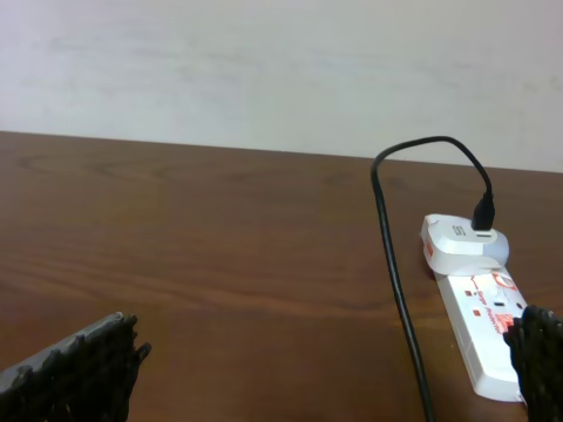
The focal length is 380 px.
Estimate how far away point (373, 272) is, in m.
0.364
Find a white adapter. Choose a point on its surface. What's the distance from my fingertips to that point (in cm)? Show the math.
Where the fingertips would meet: pixel (314, 349), depth ≈ 9.5 cm
White adapter: pixel (466, 252), depth ≈ 32.9 cm
Ahead = object depth - fingertip depth = 32.9 - 9.5 = 23.4 cm
Right of the fingertips ≈ 13.1 cm
Down from the fingertips ≈ 0.3 cm
Total distance = sqrt(ahead^2 + right^2 + down^2) = sqrt(23.4^2 + 13.1^2 + 0.3^2) = 26.8 cm
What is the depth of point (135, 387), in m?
0.088
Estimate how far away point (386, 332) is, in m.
0.303
